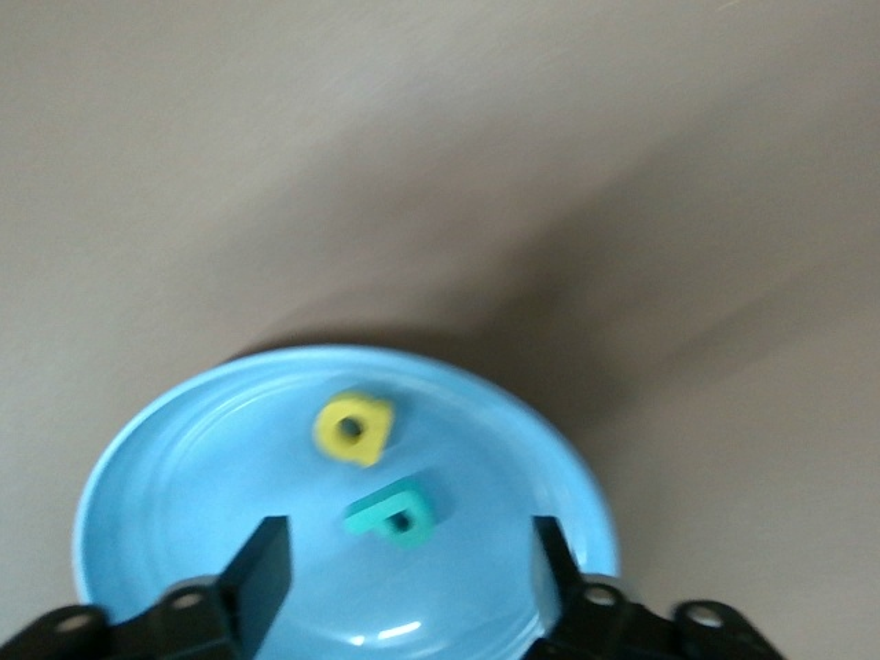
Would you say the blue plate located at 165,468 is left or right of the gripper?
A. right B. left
B
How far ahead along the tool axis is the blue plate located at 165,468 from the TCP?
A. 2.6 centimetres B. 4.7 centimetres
A
